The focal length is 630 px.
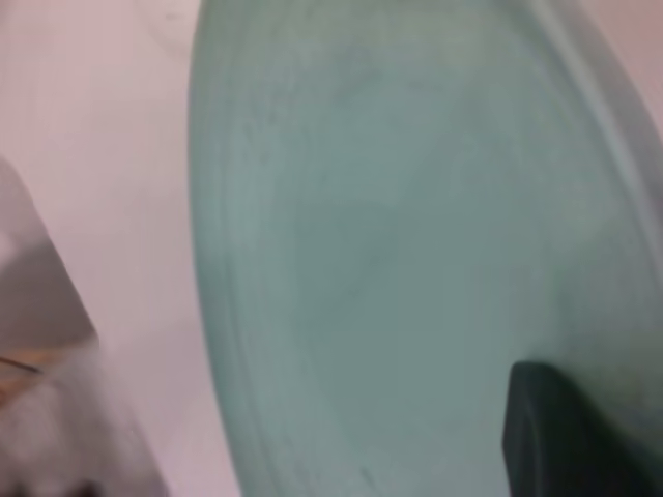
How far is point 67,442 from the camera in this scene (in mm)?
352

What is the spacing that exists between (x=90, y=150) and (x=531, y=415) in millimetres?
326

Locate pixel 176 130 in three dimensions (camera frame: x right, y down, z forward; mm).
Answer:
(-81, -67, 345)

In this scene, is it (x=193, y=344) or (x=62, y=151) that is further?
(x=62, y=151)

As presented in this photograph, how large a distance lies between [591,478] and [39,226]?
1.184ft

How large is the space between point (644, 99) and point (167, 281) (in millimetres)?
240

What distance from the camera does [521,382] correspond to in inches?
4.63

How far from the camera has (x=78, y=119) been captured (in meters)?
0.375

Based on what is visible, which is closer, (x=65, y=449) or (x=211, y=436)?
(x=211, y=436)

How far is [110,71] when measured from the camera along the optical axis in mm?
368

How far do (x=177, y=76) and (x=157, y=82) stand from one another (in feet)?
0.044

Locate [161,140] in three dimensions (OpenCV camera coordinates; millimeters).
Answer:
(-91, -63, 349)

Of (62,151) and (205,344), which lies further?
(62,151)

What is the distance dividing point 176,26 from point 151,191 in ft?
0.302

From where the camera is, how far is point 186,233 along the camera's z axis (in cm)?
33.7

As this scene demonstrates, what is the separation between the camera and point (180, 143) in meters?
0.343

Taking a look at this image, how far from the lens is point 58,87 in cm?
38.4

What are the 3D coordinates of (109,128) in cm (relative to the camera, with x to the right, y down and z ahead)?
(-12.4, -7.2, 36.4)

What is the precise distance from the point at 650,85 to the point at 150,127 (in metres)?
0.247

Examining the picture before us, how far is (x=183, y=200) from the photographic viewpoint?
0.339 meters

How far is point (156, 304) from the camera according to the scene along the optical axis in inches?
13.38
